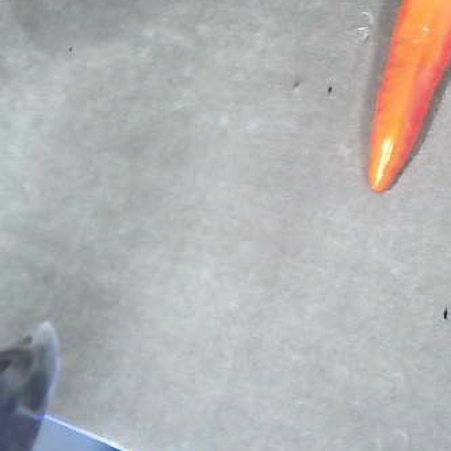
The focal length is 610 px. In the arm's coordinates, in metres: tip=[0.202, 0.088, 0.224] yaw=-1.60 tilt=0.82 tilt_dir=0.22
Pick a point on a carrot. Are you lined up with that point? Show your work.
Carrot: pixel (416, 73)
Where the gripper would land if lowered straight down: (366, 437)
Gap right in the image ≈ 0.044 m
Gap up in the image ≈ 0.200 m
Image right, in the arm's axes = (cos(yaw), sin(yaw)) = (cos(-1.60), sin(-1.60)) = (-0.029, -1.000)
Image up, in the arm's axes = (-sin(yaw), cos(yaw)) = (1.000, -0.029)
Move = gap right × image right + gap up × image up = 0.044 × (-0.029, -1.000) + 0.200 × (1.000, -0.029) = (0.199, -0.050) m
New position = tip + move = (0.202, 0.088) + (0.199, -0.050) = (0.401, 0.038) m
Distance to move = √(0.199² + (-0.050)²) = 0.205 m
Lined up (within 0.02 m)? 0.205 ≥ 0.02, so no
